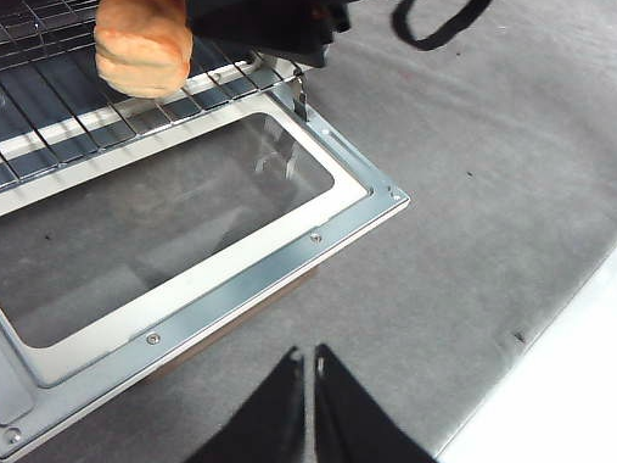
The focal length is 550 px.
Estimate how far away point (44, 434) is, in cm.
25.1
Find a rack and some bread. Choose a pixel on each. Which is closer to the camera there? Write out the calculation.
Rack: pixel (23, 61), depth ≈ 40.5 cm
Bread: pixel (142, 33), depth ≈ 31.4 cm
Compare the depths: 31.4 < 40.5
Closer to the camera: bread
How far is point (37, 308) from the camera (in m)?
0.332
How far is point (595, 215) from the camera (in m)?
0.509
